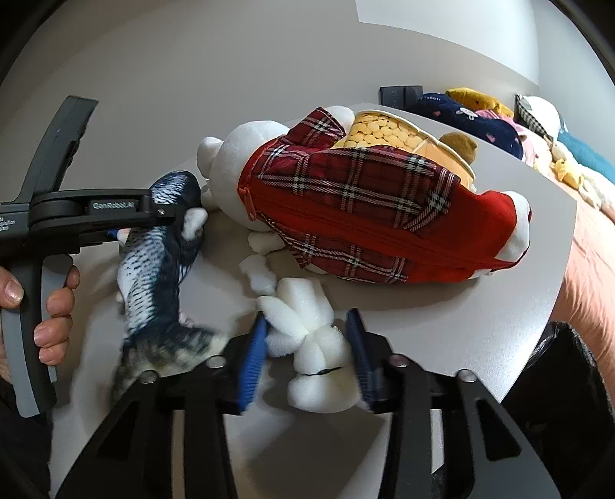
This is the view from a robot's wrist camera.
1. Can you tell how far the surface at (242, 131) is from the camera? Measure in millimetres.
142
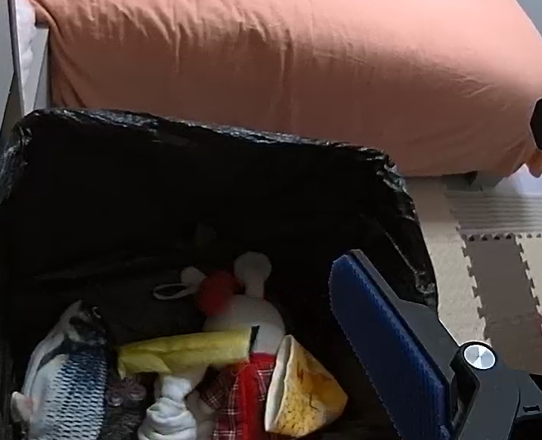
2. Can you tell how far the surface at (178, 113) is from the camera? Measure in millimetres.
909
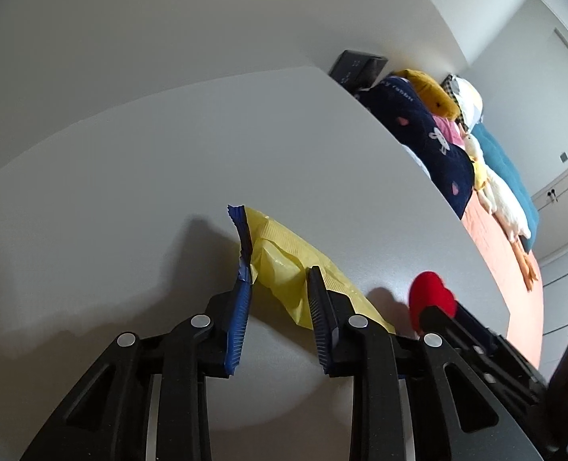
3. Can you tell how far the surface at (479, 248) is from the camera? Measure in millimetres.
836
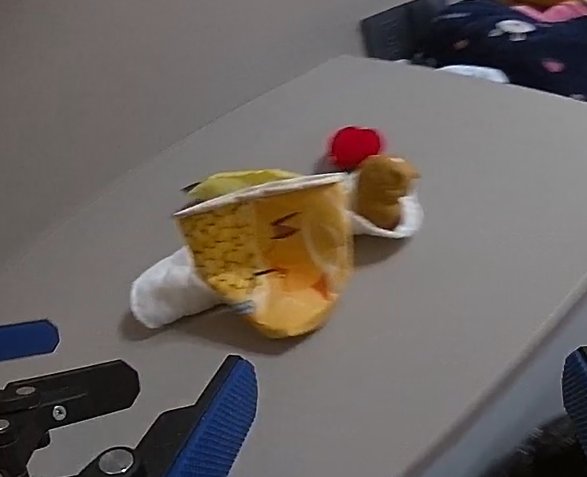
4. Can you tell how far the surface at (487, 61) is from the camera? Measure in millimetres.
552
